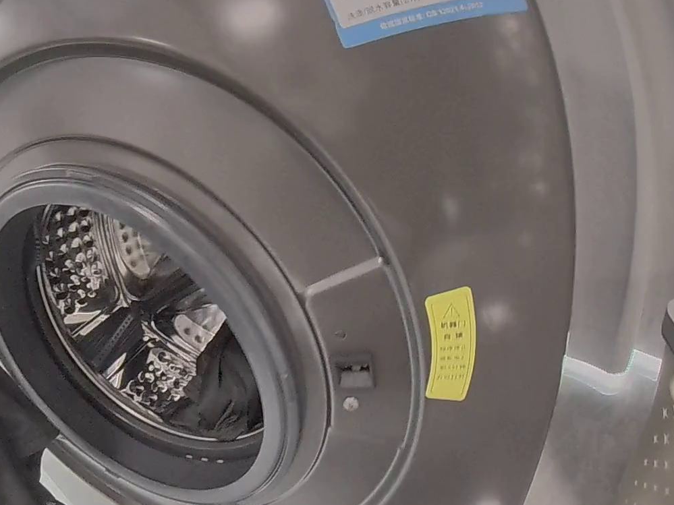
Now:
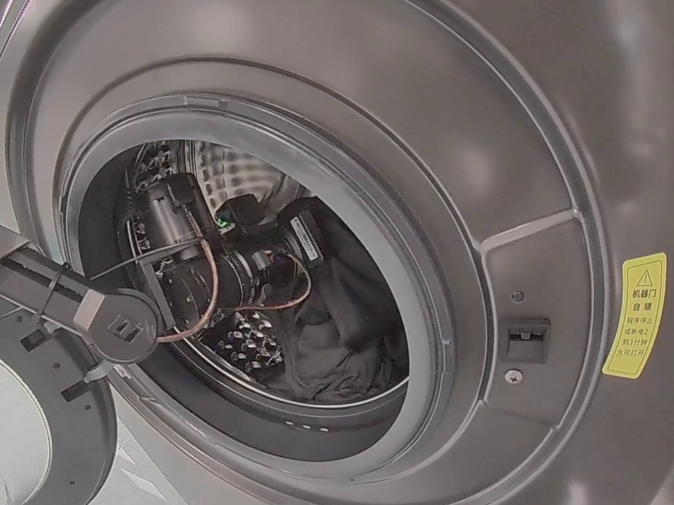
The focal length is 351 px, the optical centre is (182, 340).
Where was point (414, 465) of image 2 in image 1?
[288, 488]
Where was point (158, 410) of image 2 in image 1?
[69, 448]
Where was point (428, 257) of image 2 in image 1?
[260, 304]
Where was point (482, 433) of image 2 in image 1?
[338, 456]
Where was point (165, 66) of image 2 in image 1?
[55, 141]
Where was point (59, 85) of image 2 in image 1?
out of view
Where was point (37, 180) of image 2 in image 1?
out of view
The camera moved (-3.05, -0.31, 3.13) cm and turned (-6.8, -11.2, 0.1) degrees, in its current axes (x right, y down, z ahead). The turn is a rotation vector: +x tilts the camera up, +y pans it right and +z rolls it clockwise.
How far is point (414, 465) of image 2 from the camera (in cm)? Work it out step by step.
Same point in image 1: (288, 488)
Lens distortion: too large to triangulate
Depth ~ 19.9 cm
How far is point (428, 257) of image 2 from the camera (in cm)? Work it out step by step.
Same point in image 1: (260, 304)
Lens distortion: too large to triangulate
Depth ~ 12.3 cm
